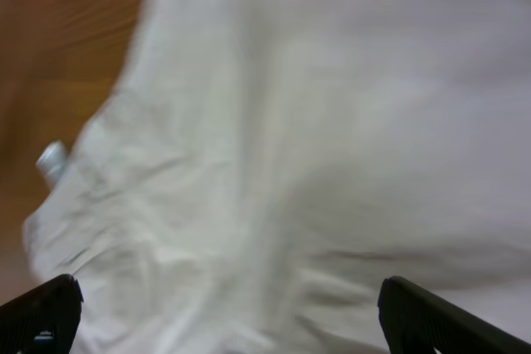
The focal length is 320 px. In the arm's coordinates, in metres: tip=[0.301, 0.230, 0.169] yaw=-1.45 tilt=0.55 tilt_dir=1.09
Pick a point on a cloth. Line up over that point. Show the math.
Cloth: pixel (307, 158)
Spot straight below the gripper: (333, 194)
Offset right in the image ≈ -0.022 m
Offset up in the image ≈ 0.028 m
Image right, in the arm's axes = (cos(yaw), sin(yaw)) = (cos(-1.45), sin(-1.45)) = (0.121, -0.993)
Image up, in the arm's axes = (-sin(yaw), cos(yaw)) = (0.993, 0.121)
Move = offset right × image right + offset up × image up = -0.022 × (0.121, -0.993) + 0.028 × (0.993, 0.121) = (0.025, 0.025) m
Target = tip + move = (0.301, 0.230) + (0.025, 0.025) = (0.326, 0.255) m
Distance to move = √(0.025² + 0.025²) = 0.035 m
Lined up to begin with (within 0.02 m)? 0.035 ≥ 0.02, so no
